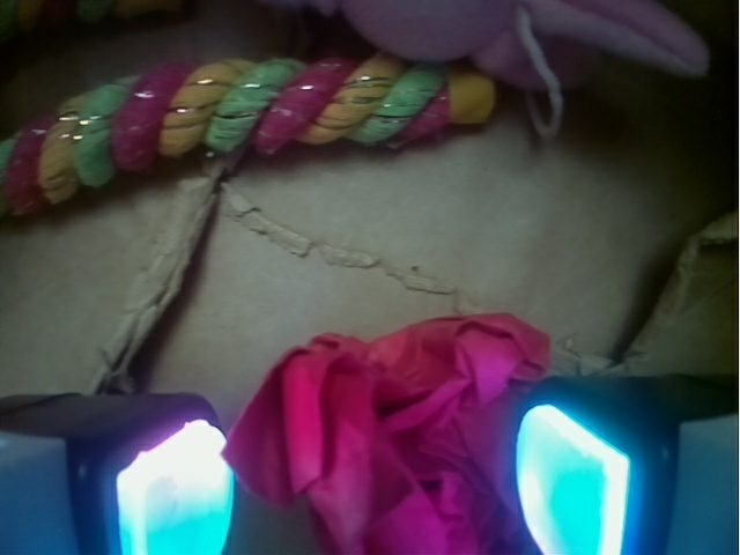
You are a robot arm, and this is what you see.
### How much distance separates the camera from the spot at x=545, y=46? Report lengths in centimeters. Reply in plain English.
It's roughly 6.1 cm from the lens.

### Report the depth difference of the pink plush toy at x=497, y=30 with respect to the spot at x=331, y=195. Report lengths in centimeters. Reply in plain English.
Depth difference is -2.9 cm.

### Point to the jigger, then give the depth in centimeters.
I can't tell, because I don't see any jigger.

